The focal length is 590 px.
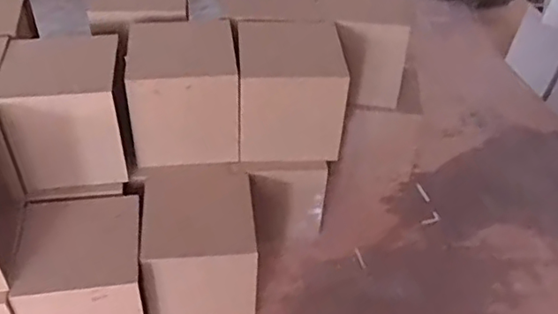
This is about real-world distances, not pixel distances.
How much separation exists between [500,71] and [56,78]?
730mm

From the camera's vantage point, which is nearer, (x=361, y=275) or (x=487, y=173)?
(x=361, y=275)

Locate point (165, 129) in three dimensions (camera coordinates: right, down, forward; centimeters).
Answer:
(-11.6, -2.8, 60.4)

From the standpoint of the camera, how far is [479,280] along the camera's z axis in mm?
668

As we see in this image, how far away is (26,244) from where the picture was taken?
0.556 m

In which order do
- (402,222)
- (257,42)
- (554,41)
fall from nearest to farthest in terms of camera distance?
1. (257,42)
2. (402,222)
3. (554,41)

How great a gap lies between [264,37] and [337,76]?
4.11 inches

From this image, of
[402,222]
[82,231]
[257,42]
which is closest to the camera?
[82,231]

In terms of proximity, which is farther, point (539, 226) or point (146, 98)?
point (539, 226)

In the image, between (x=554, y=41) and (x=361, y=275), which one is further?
(x=554, y=41)

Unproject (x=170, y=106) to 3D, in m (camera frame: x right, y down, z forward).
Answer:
(-0.108, -0.051, 0.590)

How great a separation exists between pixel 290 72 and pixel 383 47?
14.7 centimetres

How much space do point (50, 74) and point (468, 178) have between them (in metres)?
0.532

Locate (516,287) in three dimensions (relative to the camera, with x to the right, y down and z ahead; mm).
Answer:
(265, 146, 661)

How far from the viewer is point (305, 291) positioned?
2.154 feet

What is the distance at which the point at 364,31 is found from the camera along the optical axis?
675 millimetres

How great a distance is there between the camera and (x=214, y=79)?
0.586 meters

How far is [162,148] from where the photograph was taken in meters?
0.615

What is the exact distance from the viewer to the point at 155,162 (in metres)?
0.620

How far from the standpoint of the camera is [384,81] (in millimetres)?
717

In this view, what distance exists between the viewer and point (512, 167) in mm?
809

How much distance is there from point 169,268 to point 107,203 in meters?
0.102

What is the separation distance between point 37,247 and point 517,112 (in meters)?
0.728
